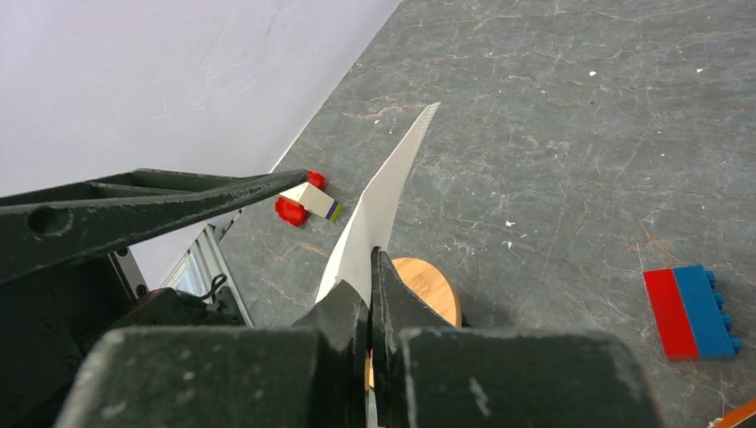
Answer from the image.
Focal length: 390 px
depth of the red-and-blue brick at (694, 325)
27.3 cm.
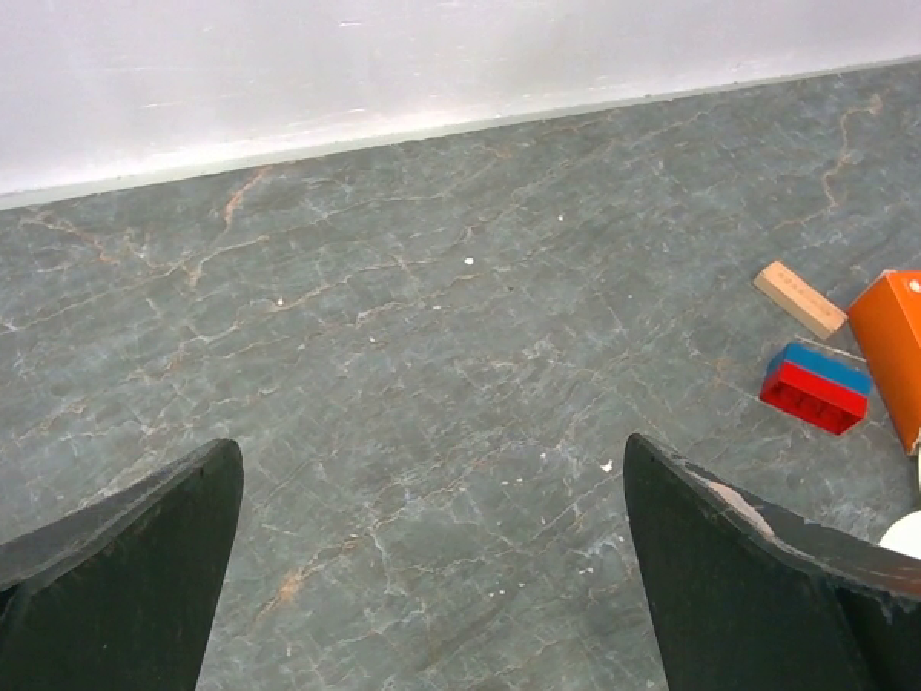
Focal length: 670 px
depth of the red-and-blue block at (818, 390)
48.0 cm.
